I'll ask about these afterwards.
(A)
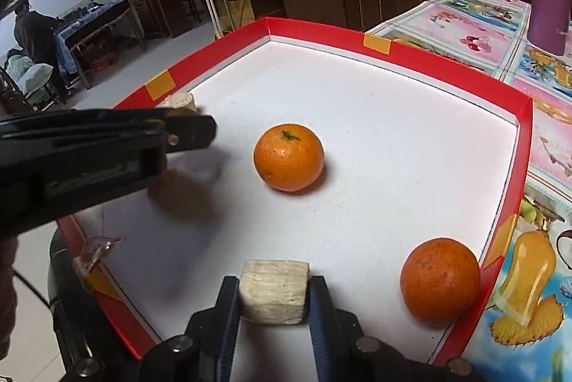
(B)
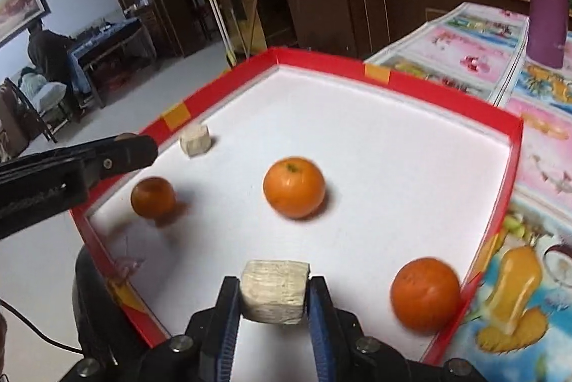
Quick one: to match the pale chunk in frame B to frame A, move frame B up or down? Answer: Down
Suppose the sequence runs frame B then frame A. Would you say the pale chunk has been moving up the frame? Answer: No
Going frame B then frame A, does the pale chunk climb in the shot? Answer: No
